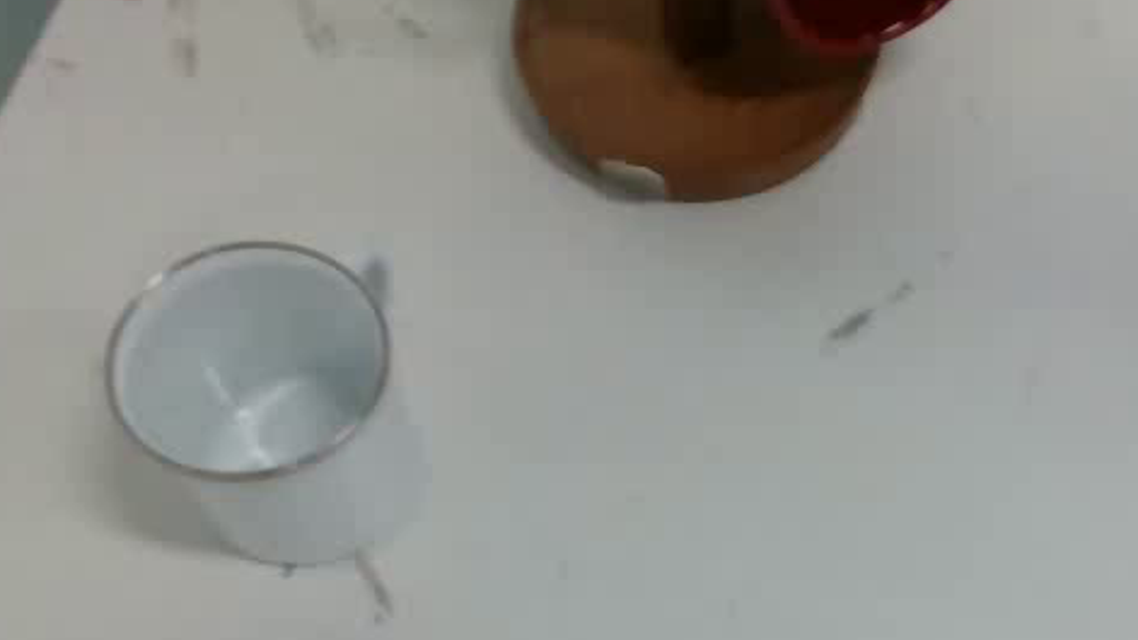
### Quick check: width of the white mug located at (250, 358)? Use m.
I'd say 0.077 m.

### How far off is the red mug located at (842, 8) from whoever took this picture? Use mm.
554 mm, roughly.

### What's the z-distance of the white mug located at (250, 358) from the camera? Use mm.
The depth is 494 mm.

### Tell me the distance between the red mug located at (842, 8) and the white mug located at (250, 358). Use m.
About 0.254 m, straight-line.

